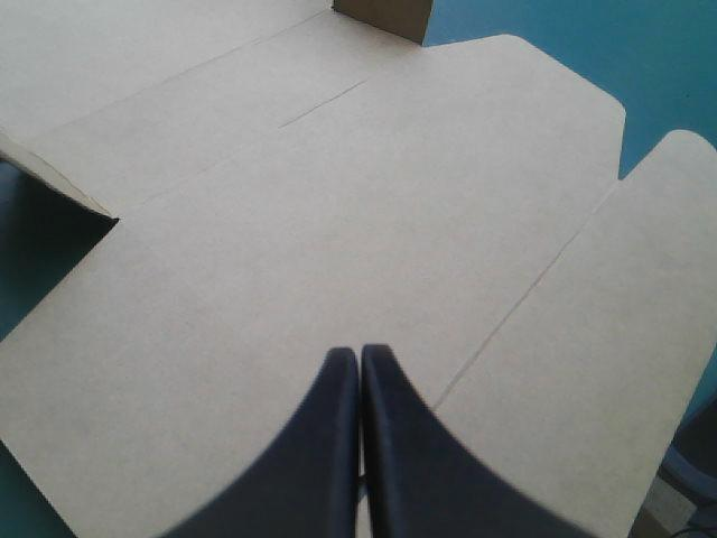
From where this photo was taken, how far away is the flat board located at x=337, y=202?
Roughly 13.4 in.
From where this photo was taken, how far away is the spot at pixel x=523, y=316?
Roughly 12.2 in.
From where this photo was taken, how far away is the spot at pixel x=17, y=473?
Roughly 8.9 in.
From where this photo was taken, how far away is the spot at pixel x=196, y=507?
Roughly 9.0 in.
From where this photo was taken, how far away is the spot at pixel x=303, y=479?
Roughly 2.8 in.
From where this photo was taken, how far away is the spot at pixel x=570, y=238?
Roughly 13.9 in.
